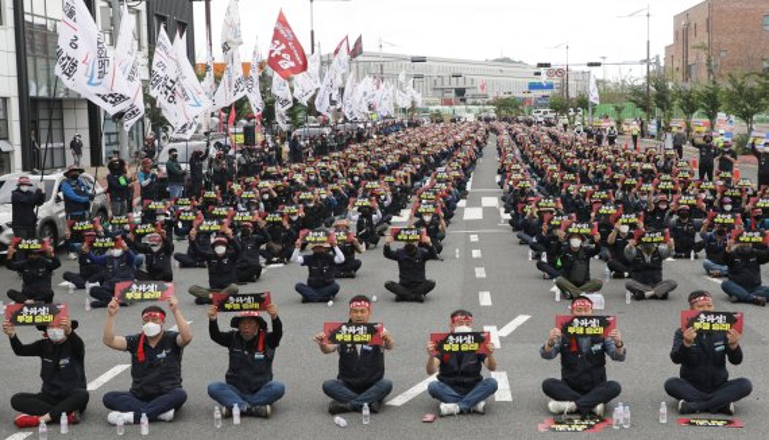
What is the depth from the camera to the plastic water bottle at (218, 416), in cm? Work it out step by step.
Edges: (217, 405), (217, 428)
Physical span across the line of sight ~ 23.6 cm
Span in the image = 428 - 405 = 23 px
Focal length ~ 1070 px
Distance = focal length * physical span / span in the image = 1070 * 23.6 / 23 = 1097.9 cm
